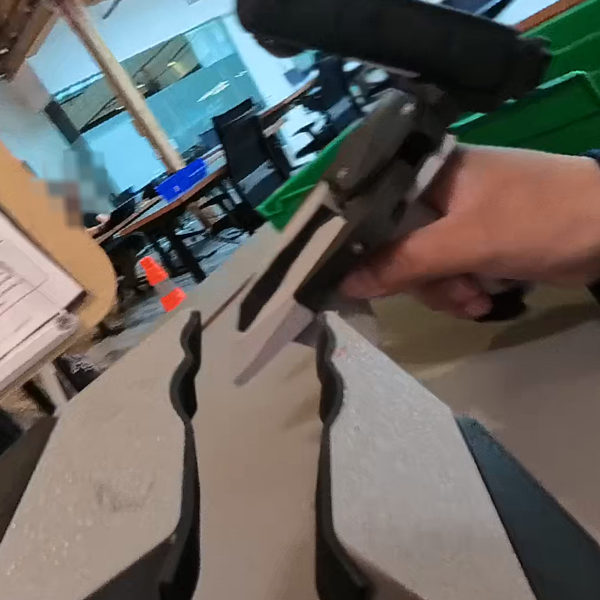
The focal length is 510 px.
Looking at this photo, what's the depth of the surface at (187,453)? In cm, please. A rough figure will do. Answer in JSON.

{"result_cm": 8}

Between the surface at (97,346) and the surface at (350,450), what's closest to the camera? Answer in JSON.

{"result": "surface at (350,450)"}

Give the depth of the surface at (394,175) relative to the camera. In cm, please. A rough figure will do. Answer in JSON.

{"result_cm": 21}

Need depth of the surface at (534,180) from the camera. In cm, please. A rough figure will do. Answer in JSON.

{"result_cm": 23}

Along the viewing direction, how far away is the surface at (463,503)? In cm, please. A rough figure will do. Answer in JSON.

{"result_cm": 8}

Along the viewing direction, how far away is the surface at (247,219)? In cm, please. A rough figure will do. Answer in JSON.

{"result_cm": 329}

